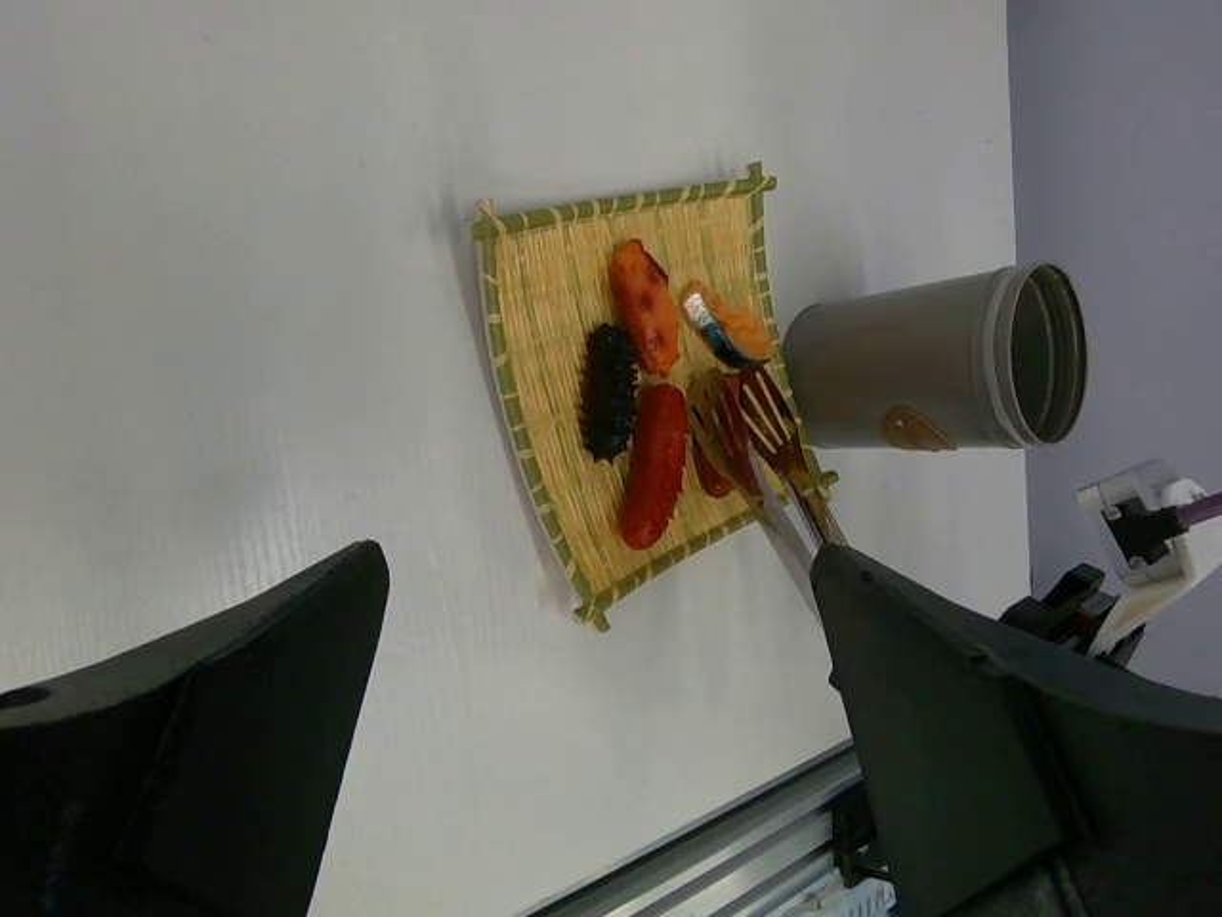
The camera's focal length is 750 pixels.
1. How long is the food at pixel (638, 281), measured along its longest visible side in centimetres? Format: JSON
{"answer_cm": 7.6}
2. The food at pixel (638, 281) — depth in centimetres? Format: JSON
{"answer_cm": 40.8}
